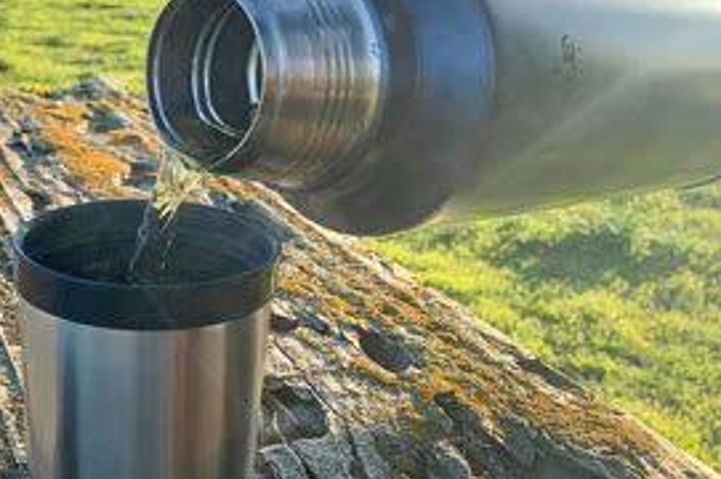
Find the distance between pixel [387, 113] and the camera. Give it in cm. ~55.7 cm.
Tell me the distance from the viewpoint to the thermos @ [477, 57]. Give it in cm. ~55.0 cm.
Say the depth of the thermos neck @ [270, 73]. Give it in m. ~0.520 m.
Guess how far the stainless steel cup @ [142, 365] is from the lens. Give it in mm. ~509 mm.
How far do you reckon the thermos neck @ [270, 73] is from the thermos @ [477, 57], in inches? ~2.9 in.
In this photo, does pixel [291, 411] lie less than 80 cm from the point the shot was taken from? Yes.
